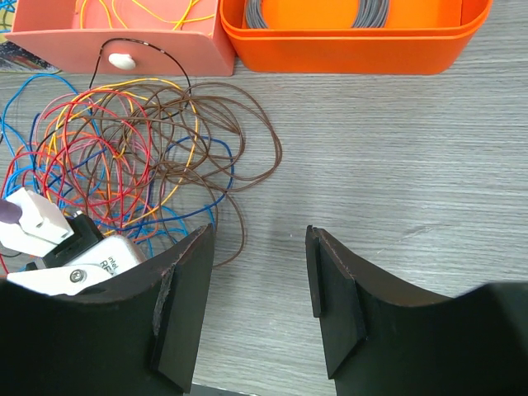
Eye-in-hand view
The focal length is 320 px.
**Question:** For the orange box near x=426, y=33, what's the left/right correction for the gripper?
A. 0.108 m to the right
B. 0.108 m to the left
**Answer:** A

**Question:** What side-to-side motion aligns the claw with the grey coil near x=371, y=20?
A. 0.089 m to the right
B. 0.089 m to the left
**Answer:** A

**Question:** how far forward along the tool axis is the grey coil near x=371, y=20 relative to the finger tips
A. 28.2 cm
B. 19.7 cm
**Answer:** B

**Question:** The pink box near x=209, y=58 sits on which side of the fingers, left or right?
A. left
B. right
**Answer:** A

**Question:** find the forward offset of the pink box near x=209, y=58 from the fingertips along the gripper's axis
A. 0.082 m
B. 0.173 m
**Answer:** B

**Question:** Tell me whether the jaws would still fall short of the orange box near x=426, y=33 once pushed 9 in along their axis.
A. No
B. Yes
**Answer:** A

